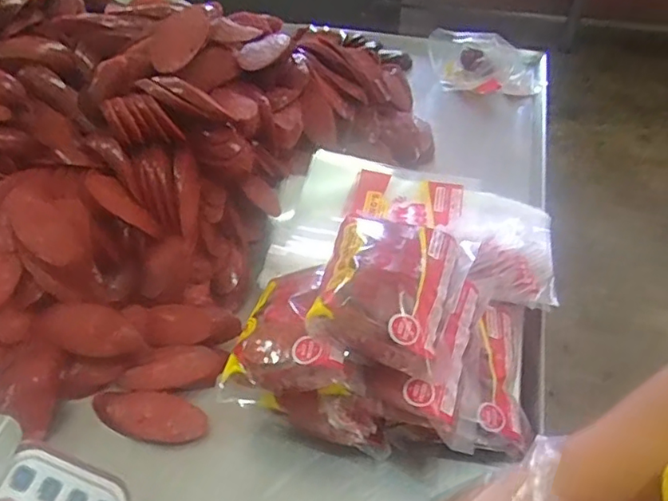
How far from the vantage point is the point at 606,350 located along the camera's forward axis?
153.7 centimetres

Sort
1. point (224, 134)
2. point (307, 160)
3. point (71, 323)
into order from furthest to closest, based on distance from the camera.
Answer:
1. point (307, 160)
2. point (224, 134)
3. point (71, 323)

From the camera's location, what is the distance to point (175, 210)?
509mm

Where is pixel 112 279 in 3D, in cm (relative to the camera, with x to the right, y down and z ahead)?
(-19.5, 2.6, 50.2)

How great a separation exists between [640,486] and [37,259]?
46.7 centimetres

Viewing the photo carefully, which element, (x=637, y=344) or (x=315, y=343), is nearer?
(x=315, y=343)

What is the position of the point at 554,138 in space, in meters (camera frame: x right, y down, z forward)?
(0.973, -0.495, 2.525)

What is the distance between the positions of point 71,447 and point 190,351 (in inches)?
4.56

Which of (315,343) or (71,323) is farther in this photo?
(71,323)

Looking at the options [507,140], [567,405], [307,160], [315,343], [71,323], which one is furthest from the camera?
[567,405]

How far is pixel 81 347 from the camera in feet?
1.587

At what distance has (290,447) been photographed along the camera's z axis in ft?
1.468

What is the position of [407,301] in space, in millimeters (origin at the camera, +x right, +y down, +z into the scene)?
(50, 35, 391)

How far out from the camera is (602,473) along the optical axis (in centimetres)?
32.8

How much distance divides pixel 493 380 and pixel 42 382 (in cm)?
36.2

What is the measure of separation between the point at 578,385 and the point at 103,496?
1.370 meters

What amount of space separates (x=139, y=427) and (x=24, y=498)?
111 mm

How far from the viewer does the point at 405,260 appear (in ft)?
1.355

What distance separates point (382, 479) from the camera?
42.8cm

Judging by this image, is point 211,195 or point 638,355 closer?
point 211,195

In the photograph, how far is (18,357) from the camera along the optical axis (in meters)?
0.469

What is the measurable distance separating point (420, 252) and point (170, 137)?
25.9 centimetres

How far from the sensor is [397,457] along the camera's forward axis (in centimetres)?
43.6
